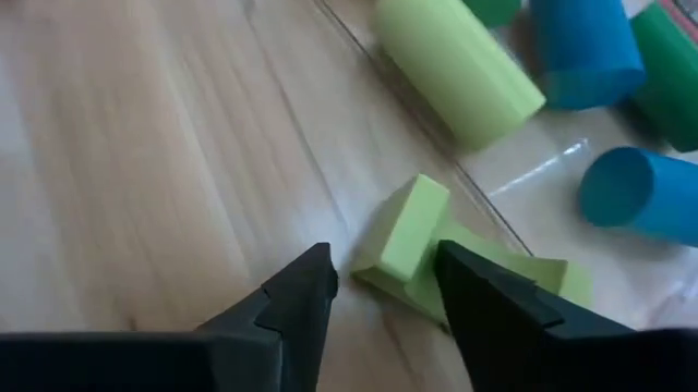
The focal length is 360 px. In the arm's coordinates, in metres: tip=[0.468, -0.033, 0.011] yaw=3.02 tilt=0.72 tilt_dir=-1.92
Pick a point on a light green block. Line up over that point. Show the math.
Light green block: at (406, 231)
Going straight down, the gripper lands at: (389, 257)
Error right in the picture ~ 0.000 m
Error up in the picture ~ 0.004 m
Picture right, in the arm's axes = (cos(yaw), sin(yaw)) = (cos(3.02), sin(3.02)) = (-0.993, 0.121)
Picture up, in the arm's axes = (-sin(yaw), cos(yaw)) = (-0.121, -0.993)
Move = error right * picture right + error up * picture up = 0.000 * (-0.993, 0.121) + 0.004 * (-0.121, -0.993) = (0.000, -0.004) m
Target = tip + move = (0.468, -0.033) + (0.000, -0.004) = (0.468, -0.037) m
Distance to move = sqrt(0.000**2 + (-0.004)**2) = 0.004 m
Lined up already (within 0.02 m)? 0.004 < 0.02, so yes
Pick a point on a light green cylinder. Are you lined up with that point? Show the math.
Light green cylinder: at (458, 72)
Going straight down, the gripper lands at: (389, 257)
Error right in the picture ~ 0.018 m
Error up in the picture ~ 0.057 m
Picture right, in the arm's axes = (cos(yaw), sin(yaw)) = (cos(3.02), sin(3.02)) = (-0.993, 0.121)
Picture up, in the arm's axes = (-sin(yaw), cos(yaw)) = (-0.121, -0.993)
Move = error right * picture right + error up * picture up = 0.018 * (-0.993, 0.121) + 0.057 * (-0.121, -0.993) = (-0.025, -0.054) m
Target = tip + move = (0.468, -0.033) + (-0.025, -0.054) = (0.443, -0.087) m
Distance to move = sqrt((-0.025)**2 + (-0.054)**2) = 0.060 m
Lined up (within 0.02 m)? 0.060 >= 0.02, so no
